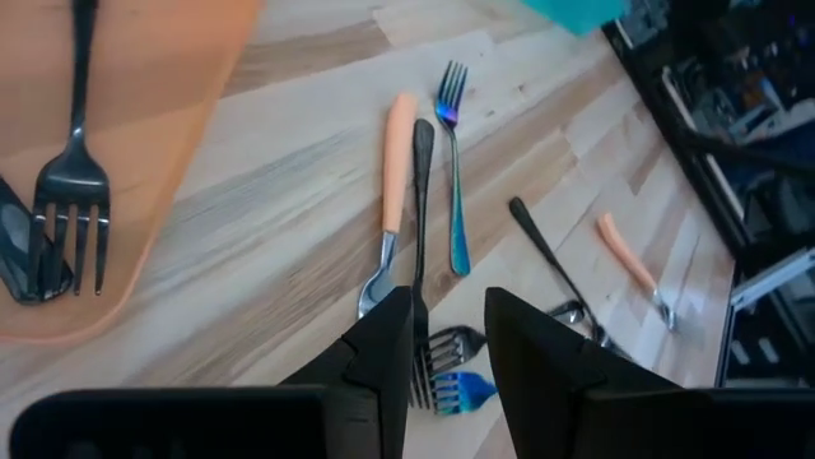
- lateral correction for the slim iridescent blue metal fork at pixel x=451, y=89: Right
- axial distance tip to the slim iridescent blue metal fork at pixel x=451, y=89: 10.8 inches
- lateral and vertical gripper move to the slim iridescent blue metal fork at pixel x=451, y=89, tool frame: Right by 0.9 inches / up by 2.0 inches
